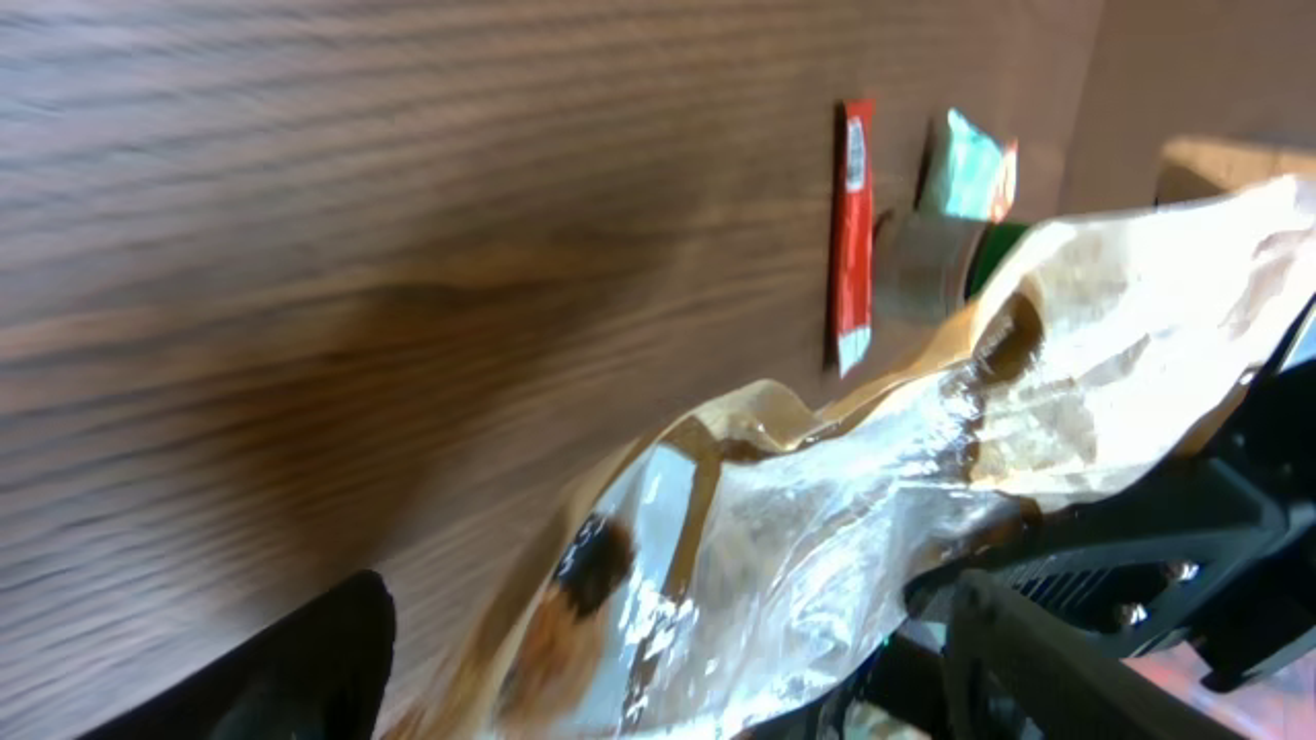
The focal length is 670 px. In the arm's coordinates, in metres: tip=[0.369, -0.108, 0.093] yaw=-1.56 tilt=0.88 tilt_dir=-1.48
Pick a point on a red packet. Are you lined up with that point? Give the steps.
Red packet: at (852, 235)
Going straight down, the gripper lands at: (312, 404)
Error right in the picture ≈ 0.277 m
Error up in the picture ≈ 0.001 m
Picture right, in the arm's axes = (cos(yaw), sin(yaw)) = (cos(-1.56), sin(-1.56)) = (0.011, -1.000)
Picture up, in the arm's axes = (-sin(yaw), cos(yaw)) = (1.000, 0.011)
Move = error right × picture right + error up × picture up = 0.277 × (0.011, -1.000) + 0.001 × (1.000, 0.011) = (0.004, -0.277) m
Goal = tip + move = (0.369, -0.108) + (0.004, -0.277) = (0.373, -0.385) m
Length of the move = √(0.004² + (-0.277)²) = 0.277 m
Lined up (within 0.02 m)? 0.277 ≥ 0.02, so no
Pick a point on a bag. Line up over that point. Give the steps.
Bag: at (823, 512)
Going straight down, the gripper lands at: (312, 404)
Error right in the picture ≈ 0.047 m
Error up in the picture ≈ -0.007 m
Picture right, in the arm's axes = (cos(yaw), sin(yaw)) = (cos(-1.56), sin(-1.56)) = (0.011, -1.000)
Picture up, in the arm's axes = (-sin(yaw), cos(yaw)) = (1.000, 0.011)
Move = error right × picture right + error up × picture up = 0.047 × (0.011, -1.000) + (-0.007) × (1.000, 0.011) = (-0.006, -0.047) m
Goal = tip + move = (0.369, -0.108) + (-0.006, -0.047) = (0.363, -0.155) m
Length of the move = √((-0.006)² + (-0.047)²) = 0.047 m
Lined up before moving (within 0.02 m)? 0.047 ≥ 0.02, so no
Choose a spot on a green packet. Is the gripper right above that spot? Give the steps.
Green packet: at (969, 175)
Going straight down, the gripper lands at: (312, 404)
Error right in the picture ≈ 0.428 m
Error up in the picture ≈ 0.021 m
Picture right, in the arm's axes = (cos(yaw), sin(yaw)) = (cos(-1.56), sin(-1.56)) = (0.011, -1.000)
Picture up, in the arm's axes = (-sin(yaw), cos(yaw)) = (1.000, 0.011)
Move = error right × picture right + error up × picture up = 0.428 × (0.011, -1.000) + 0.021 × (1.000, 0.011) = (0.026, -0.428) m
Goal = tip + move = (0.369, -0.108) + (0.026, -0.428) = (0.395, -0.536) m
Length of the move = √(0.026² + (-0.428)²) = 0.429 m
Lined up (within 0.02 m)? 0.429 ≥ 0.02, so no
